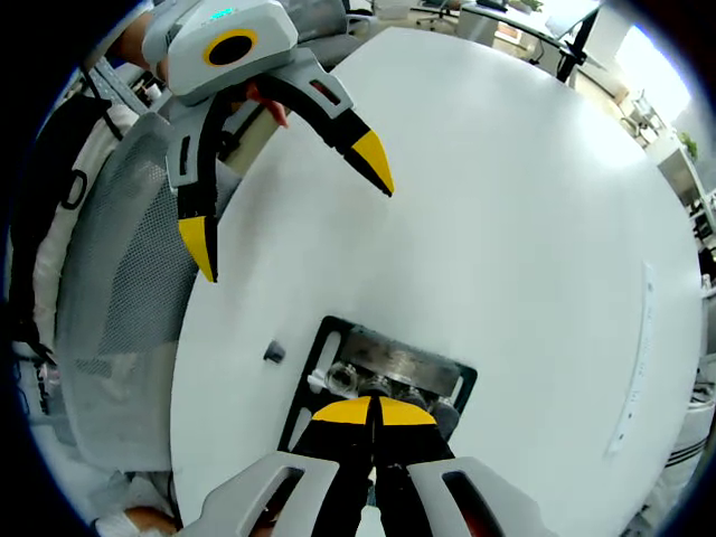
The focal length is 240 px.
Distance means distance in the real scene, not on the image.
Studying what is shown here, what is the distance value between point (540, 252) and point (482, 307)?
92 millimetres

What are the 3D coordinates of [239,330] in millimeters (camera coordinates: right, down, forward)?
(-123, 44, 200)

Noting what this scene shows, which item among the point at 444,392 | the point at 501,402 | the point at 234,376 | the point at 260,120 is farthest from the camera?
the point at 260,120

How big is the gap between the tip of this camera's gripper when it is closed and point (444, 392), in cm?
4.8

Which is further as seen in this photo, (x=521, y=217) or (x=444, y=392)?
(x=521, y=217)

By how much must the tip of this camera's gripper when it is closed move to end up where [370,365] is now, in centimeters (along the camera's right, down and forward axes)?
(-0.3, -1.0, 2.1)

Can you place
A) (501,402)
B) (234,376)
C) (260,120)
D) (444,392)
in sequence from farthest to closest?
(260,120), (234,376), (501,402), (444,392)

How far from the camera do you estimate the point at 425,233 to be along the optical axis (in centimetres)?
20.5

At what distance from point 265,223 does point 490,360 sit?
249 mm

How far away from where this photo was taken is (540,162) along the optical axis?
0.214 m

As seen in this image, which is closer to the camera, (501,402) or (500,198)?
(501,402)

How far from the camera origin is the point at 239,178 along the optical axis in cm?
24.0

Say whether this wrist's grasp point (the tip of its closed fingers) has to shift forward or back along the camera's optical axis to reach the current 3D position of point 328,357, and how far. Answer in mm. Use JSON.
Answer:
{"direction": "forward", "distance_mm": 64}

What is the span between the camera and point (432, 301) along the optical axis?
7.62 inches

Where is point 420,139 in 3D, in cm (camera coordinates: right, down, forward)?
(5.7, -16.3, 22.7)

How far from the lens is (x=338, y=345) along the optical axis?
191 mm

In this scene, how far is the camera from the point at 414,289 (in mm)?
197

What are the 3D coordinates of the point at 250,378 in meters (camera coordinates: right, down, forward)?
(-0.112, 0.089, 0.191)

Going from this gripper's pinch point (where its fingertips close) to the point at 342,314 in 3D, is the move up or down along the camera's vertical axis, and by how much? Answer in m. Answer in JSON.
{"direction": "up", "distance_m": 0.036}

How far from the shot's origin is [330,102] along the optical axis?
12.2 centimetres

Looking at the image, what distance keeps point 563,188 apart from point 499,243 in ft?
0.478

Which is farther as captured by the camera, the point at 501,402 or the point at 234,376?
the point at 234,376

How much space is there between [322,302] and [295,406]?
9.6 centimetres

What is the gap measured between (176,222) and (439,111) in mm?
355

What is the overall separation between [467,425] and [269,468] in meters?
0.184

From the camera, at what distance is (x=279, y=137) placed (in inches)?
9.54

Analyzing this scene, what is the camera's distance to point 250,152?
114.3 cm
